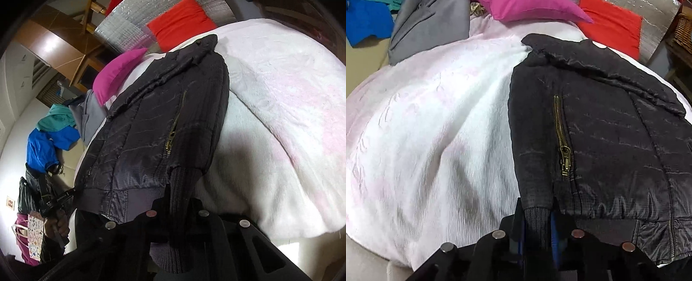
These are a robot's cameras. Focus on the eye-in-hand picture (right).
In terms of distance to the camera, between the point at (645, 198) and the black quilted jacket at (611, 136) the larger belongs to the black quilted jacket at (611, 136).
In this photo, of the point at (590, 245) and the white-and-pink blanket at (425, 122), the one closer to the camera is the point at (590, 245).
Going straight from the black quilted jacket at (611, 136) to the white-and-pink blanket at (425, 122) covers 11 inches.
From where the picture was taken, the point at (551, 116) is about 9 inches away.
